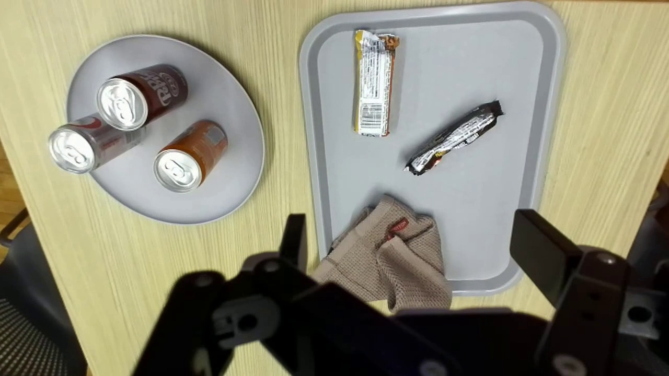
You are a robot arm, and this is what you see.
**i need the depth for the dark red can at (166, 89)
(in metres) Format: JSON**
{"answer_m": 0.435}

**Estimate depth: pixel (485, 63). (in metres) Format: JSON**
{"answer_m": 0.455}

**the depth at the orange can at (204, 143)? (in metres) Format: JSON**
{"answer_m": 0.452}

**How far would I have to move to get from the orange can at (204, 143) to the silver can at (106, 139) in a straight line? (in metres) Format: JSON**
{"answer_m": 0.108}

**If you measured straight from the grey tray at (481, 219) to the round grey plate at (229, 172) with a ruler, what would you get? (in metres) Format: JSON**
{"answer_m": 0.365}

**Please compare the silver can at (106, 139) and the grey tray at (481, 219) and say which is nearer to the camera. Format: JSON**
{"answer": "silver can"}

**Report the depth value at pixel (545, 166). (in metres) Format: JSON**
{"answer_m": 0.510}

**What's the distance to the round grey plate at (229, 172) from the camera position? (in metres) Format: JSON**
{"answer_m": 0.537}

